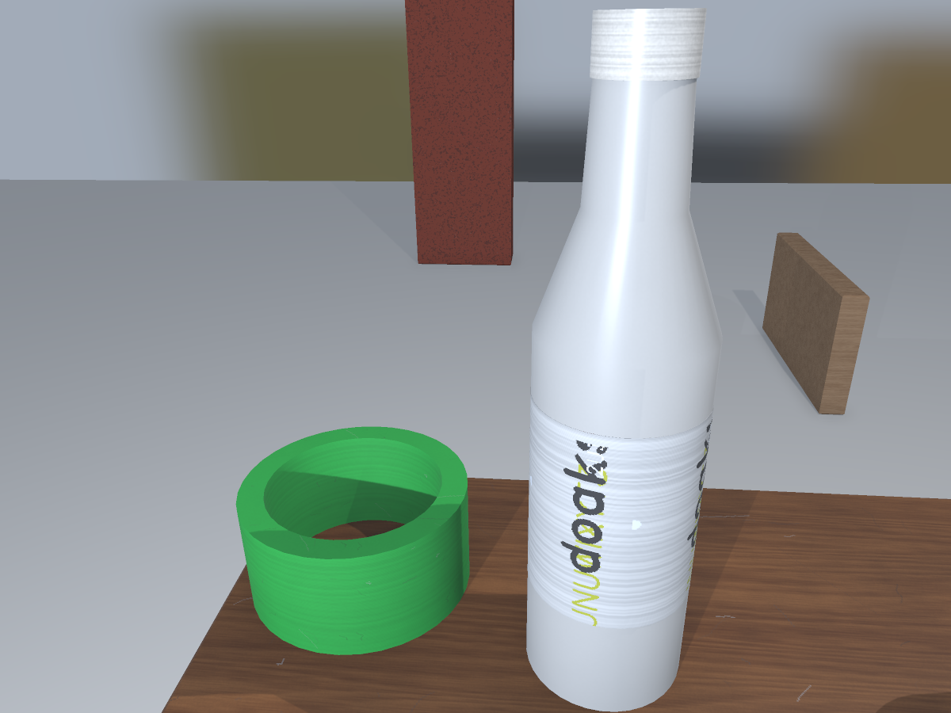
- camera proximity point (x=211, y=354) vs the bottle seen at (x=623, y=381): the bottle seen at (x=623, y=381)
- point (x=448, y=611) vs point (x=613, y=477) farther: point (x=448, y=611)
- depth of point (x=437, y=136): 2.837 m
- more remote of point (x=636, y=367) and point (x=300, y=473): point (x=300, y=473)
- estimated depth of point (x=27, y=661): 1.174 m
